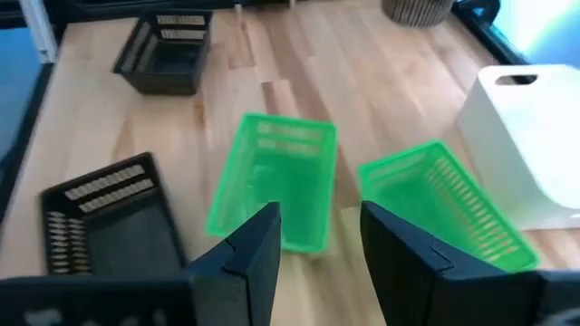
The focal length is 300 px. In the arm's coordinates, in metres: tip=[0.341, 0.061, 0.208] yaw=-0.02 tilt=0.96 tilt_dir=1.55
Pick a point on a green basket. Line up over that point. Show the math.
Green basket: at (418, 182)
Going straight down, the gripper lands at: (305, 309)
Gap right in the image ≈ 0.146 m
Gap up in the image ≈ 0.146 m
Image right, in the arm's axes = (cos(yaw), sin(yaw)) = (cos(-0.02), sin(-0.02)) = (1.000, -0.020)
Image up, in the arm's axes = (-sin(yaw), cos(yaw)) = (0.020, 1.000)
Move = gap right × image right + gap up × image up = 0.146 × (1.000, -0.020) + 0.146 × (0.020, 1.000) = (0.149, 0.143) m
Goal = tip + move = (0.341, 0.061) + (0.149, 0.143) = (0.490, 0.204) m
Length of the move = √(0.149² + 0.143²) = 0.207 m
Lined up already (within 0.02 m)? 0.207 ≥ 0.02, so no
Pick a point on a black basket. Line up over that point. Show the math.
Black basket: at (111, 238)
Going straight down, the gripper lands at: (305, 309)
Gap right in the image ≈ -0.211 m
Gap up in the image ≈ 0.068 m
Image right, in the arm's axes = (cos(yaw), sin(yaw)) = (cos(-0.02), sin(-0.02)) = (1.000, -0.020)
Image up, in the arm's axes = (-sin(yaw), cos(yaw)) = (0.020, 1.000)
Move = gap right × image right + gap up × image up = -0.211 × (1.000, -0.020) + 0.068 × (0.020, 1.000) = (-0.210, 0.072) m
Goal = tip + move = (0.341, 0.061) + (-0.210, 0.072) = (0.131, 0.133) m
Length of the move = √((-0.210)² + 0.072²) = 0.222 m
Lined up already (within 0.02 m)? 0.222 ≥ 0.02, so no
